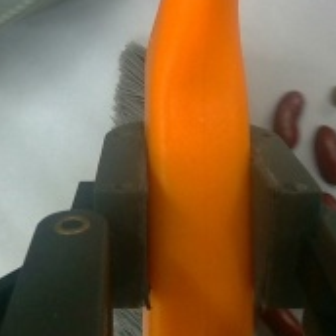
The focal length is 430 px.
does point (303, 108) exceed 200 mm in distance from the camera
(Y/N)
N
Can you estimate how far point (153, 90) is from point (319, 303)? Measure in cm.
4.7 cm
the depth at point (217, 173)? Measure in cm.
7.9 cm
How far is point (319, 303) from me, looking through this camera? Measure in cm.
7.2 cm
